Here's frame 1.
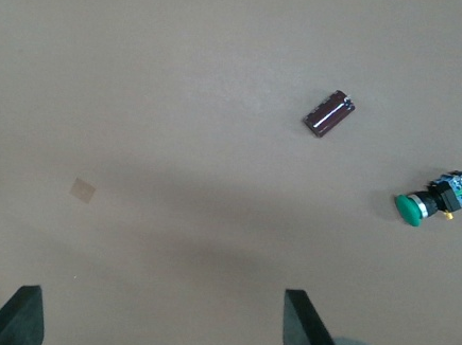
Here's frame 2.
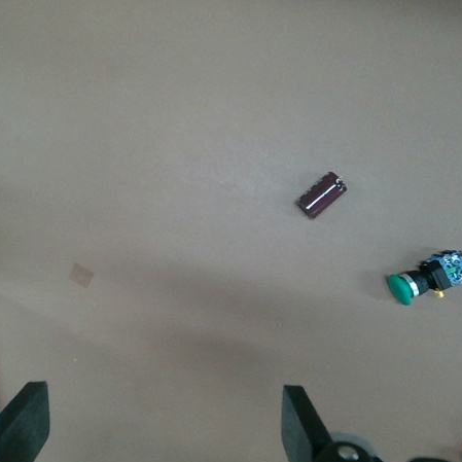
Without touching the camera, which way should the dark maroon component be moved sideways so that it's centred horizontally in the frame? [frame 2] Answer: left
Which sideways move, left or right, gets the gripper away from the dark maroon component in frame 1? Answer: left
